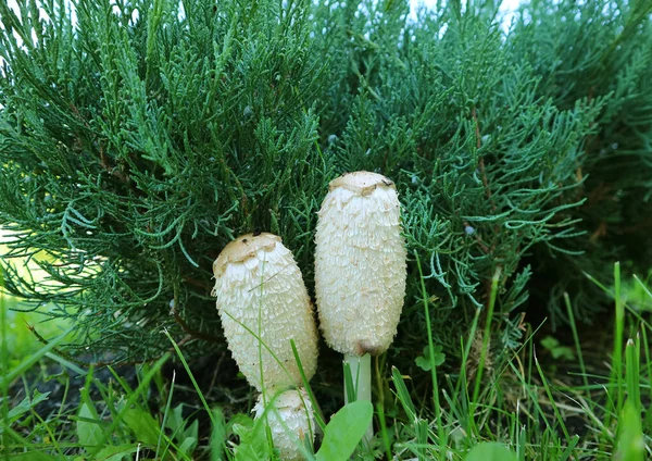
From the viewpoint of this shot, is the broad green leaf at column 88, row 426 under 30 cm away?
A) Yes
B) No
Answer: B)
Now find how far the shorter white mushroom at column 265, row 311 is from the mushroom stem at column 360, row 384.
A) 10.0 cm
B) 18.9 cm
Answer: A)
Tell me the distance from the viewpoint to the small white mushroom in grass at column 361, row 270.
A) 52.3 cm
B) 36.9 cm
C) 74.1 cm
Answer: A)
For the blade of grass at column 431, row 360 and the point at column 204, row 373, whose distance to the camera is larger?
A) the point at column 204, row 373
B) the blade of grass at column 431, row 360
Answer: A)
